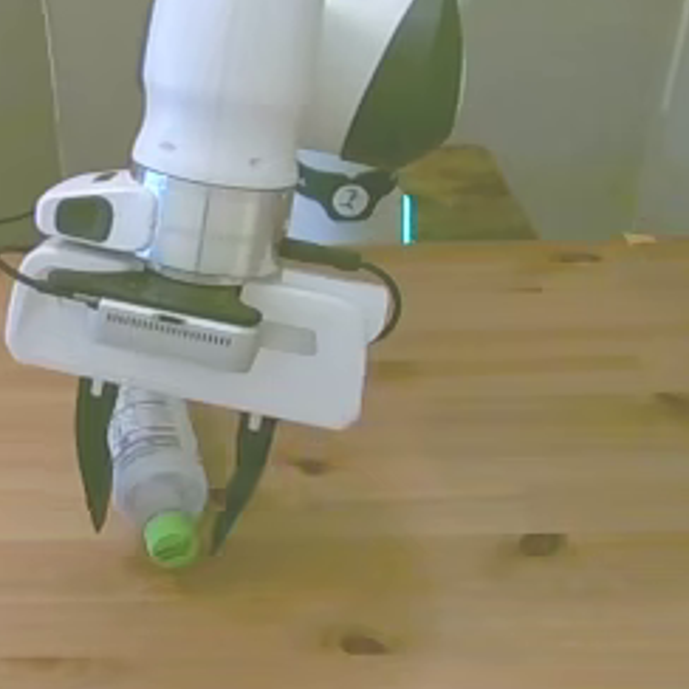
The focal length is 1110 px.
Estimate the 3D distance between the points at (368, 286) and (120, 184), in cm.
14.0
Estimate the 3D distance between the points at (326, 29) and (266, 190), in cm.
10.7
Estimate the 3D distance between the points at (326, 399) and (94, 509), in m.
0.16
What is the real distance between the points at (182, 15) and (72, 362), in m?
0.20
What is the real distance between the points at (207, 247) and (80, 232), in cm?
7.0
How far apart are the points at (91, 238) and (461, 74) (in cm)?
22.2
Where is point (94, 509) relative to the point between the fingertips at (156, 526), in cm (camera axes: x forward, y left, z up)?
-0.8, 3.6, 1.1
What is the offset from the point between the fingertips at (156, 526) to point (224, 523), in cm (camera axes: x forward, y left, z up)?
-2.3, -3.9, 0.6
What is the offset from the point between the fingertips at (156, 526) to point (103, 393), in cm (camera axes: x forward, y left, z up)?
-3.2, 2.9, 8.0
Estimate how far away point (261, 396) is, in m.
0.60
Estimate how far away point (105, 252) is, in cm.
58.2
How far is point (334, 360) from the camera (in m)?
0.58
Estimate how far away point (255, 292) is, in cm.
58.0
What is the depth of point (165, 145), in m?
0.55
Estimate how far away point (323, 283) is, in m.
0.58
